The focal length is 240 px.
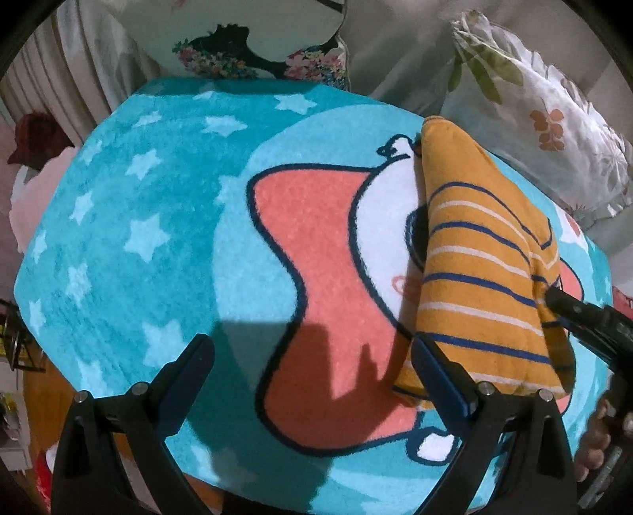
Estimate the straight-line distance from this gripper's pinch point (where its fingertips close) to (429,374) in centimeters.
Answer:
6.6

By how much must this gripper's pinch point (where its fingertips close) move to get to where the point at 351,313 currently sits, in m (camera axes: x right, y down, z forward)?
(0.030, 0.004, 0.062)

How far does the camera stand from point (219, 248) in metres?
0.203

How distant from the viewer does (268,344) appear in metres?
0.180

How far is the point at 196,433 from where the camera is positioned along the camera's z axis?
14.8cm

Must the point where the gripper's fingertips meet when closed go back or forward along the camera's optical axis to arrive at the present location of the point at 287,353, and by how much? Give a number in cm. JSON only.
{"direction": "forward", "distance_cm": 4.8}

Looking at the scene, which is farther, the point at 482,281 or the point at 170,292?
the point at 170,292

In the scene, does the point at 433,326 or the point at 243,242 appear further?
the point at 243,242

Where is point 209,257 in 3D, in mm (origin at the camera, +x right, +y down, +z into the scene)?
(-92, -8, 200)

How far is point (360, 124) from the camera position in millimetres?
273

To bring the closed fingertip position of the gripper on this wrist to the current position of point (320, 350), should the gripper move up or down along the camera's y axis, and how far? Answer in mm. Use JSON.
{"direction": "down", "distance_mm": 30}

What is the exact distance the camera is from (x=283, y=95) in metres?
0.284

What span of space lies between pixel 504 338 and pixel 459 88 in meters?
0.330

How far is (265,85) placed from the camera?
0.937 feet

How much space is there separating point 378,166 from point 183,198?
0.691ft

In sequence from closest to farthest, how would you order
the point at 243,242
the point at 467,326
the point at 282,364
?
the point at 467,326 < the point at 282,364 < the point at 243,242

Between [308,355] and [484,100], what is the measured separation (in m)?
0.392

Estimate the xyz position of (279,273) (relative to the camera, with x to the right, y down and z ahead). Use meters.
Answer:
(-0.028, 0.006, 0.200)

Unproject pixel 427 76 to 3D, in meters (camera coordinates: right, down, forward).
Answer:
(0.176, -0.294, 0.261)

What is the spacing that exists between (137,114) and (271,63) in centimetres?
23.6

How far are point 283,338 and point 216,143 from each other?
0.228 meters

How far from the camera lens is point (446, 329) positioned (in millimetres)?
144

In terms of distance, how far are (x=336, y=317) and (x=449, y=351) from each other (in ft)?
0.298

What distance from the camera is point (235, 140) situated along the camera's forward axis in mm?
248

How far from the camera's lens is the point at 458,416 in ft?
0.198

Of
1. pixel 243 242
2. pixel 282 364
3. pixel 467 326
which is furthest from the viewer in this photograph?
pixel 243 242

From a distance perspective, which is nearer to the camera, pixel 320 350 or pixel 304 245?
pixel 320 350
